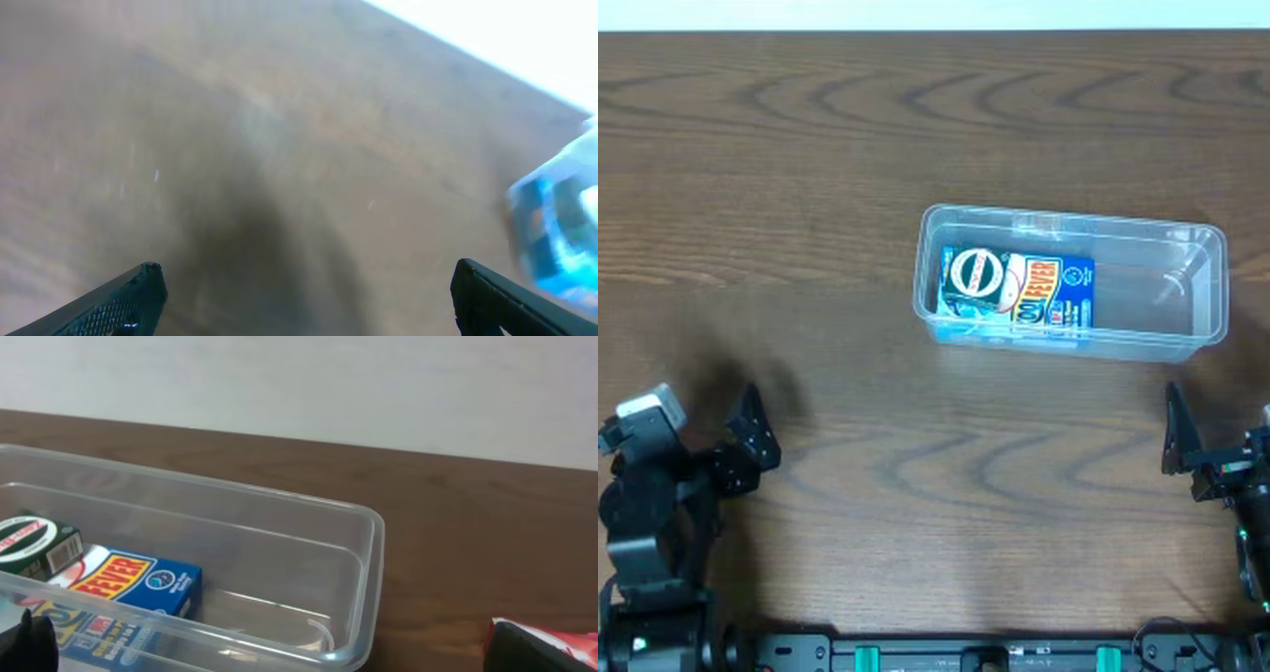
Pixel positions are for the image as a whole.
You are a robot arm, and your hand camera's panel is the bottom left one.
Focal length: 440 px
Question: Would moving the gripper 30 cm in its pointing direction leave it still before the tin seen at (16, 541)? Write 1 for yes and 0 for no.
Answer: 0

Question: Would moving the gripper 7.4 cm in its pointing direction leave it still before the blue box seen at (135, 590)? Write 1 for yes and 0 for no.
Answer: 1

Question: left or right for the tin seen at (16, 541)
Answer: Left.

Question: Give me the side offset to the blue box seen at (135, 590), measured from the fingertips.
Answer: Left: 95 mm.

